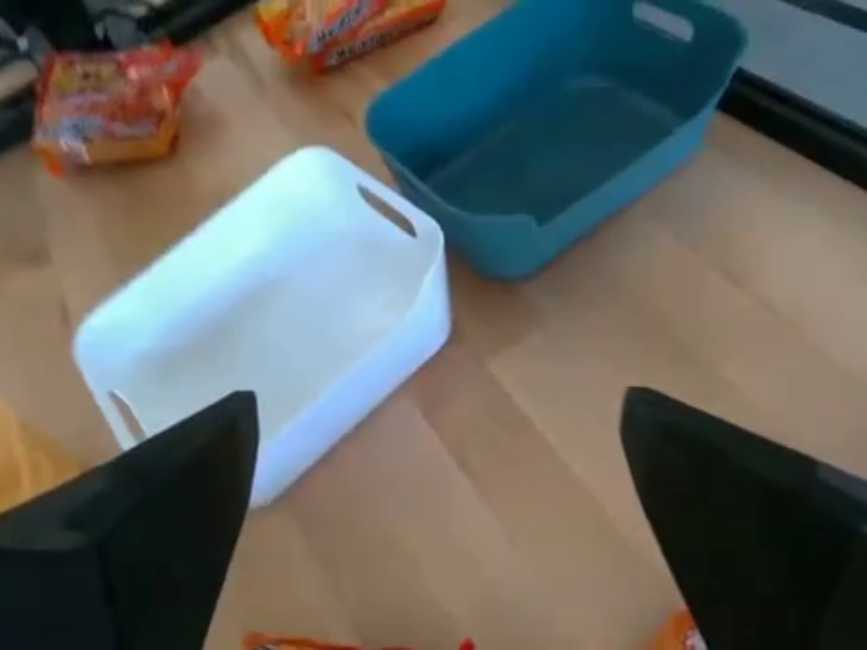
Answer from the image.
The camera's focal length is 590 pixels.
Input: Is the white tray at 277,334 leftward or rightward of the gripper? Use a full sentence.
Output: To reach the white tray at 277,334, the hand has to go left.
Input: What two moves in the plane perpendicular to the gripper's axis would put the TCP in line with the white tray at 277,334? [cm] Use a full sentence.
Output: To line the gripper up with the white tray at 277,334 in its own frame, it should move 8.3 cm left and 9.3 cm down.
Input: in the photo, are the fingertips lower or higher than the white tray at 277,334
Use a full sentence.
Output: The fingertips are lower in the photo.
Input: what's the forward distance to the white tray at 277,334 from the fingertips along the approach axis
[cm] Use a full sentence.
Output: Along the gripper's pointing direction, the white tray at 277,334 lies ahead of the fingertips by 28.0 cm.
